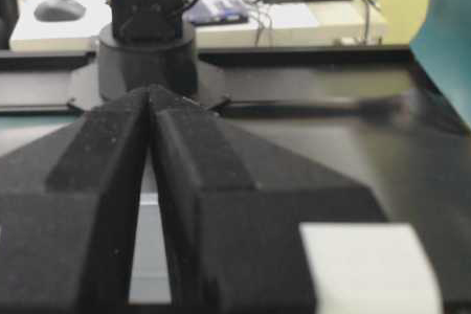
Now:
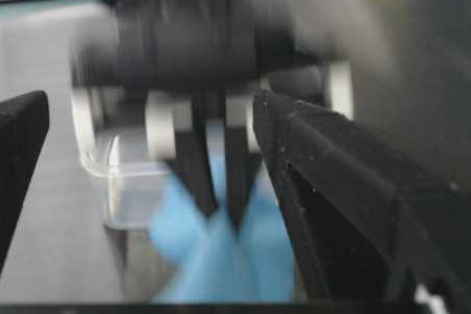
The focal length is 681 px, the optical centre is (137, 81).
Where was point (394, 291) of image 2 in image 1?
on the gripper
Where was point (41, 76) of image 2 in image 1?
hidden
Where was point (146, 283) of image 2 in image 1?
out of view
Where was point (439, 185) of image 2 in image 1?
on the gripper
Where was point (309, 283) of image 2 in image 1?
on the gripper
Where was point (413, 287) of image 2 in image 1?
on the gripper
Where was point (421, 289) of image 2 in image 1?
on the gripper
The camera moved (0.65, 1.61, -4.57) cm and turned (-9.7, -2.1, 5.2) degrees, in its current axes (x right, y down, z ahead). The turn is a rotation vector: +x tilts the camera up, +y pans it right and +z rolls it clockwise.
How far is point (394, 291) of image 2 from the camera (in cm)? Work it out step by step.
In image 1: it moves with the camera, so can't triangulate
Depth ≈ 8.4 cm
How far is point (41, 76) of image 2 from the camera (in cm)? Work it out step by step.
In image 1: hidden, so can't triangulate
Depth ≈ 65.5 cm
